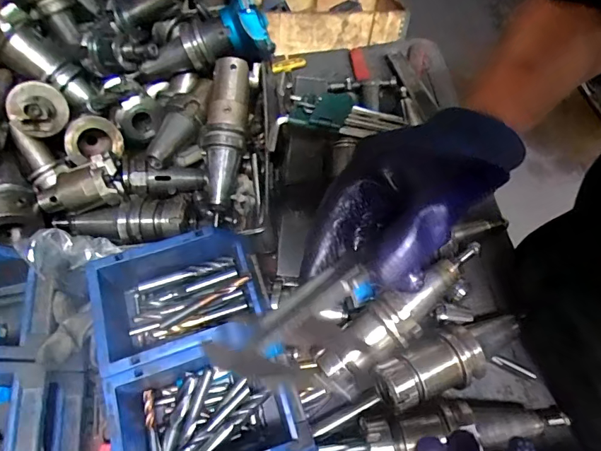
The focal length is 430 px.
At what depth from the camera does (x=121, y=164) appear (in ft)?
1.64

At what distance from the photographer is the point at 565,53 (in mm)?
316

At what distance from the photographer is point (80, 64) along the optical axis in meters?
0.56

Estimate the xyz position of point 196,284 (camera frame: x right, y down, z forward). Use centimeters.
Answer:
(-10.5, 6.0, 43.8)

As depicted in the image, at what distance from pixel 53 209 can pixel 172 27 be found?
28.9cm

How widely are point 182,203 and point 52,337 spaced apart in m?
0.18

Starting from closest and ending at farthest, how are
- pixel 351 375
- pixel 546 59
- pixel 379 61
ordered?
pixel 546 59 < pixel 351 375 < pixel 379 61

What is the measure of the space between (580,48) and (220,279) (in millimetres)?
364

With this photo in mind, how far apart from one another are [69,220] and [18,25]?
0.824ft

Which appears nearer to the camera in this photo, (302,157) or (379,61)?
(302,157)

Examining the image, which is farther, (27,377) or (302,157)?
(302,157)

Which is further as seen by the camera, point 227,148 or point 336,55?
point 336,55

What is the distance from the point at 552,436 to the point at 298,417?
9.81 inches

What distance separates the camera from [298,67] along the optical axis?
2.154 ft

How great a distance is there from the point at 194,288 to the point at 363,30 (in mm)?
1075

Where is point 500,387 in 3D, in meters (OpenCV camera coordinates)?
(0.210, 0.170, 0.456)

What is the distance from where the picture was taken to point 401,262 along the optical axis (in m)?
0.24

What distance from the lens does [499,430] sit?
400 mm

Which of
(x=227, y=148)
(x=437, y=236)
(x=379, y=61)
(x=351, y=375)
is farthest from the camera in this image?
(x=379, y=61)

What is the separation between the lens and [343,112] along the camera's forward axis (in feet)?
1.66

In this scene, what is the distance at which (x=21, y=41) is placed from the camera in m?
0.54

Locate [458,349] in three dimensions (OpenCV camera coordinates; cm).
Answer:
(15.4, 12.1, 42.4)

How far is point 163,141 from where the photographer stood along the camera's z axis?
1.643 ft
